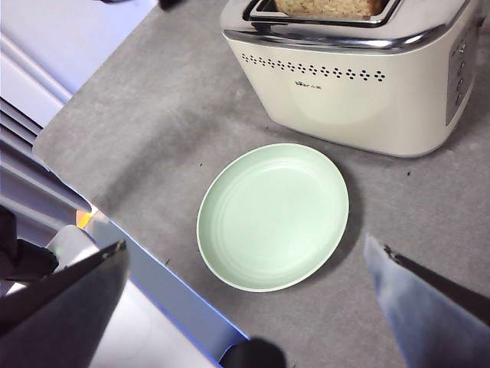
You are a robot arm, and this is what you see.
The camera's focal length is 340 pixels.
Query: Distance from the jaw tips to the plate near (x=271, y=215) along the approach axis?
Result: 283 mm
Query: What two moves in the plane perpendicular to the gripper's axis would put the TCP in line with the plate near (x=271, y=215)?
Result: right: 27 mm, then down: 128 mm
